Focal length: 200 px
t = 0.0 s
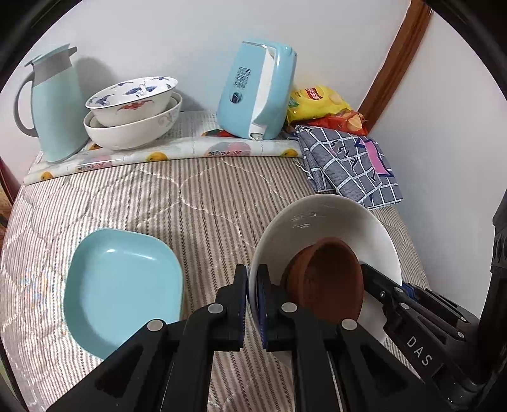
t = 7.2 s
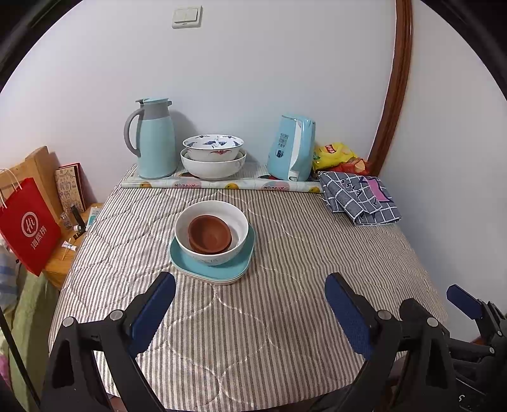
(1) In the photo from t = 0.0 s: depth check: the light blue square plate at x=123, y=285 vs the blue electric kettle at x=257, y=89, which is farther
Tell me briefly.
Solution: The blue electric kettle is deeper.
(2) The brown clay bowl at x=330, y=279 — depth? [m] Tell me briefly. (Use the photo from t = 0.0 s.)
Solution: It's 0.131 m away.
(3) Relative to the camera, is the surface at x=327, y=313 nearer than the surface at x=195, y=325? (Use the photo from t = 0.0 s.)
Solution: no
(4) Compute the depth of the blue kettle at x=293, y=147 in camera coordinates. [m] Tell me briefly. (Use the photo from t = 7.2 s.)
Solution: 0.522 m, roughly.
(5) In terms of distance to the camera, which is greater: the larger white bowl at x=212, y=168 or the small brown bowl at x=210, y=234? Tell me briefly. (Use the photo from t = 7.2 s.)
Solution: It's the larger white bowl.
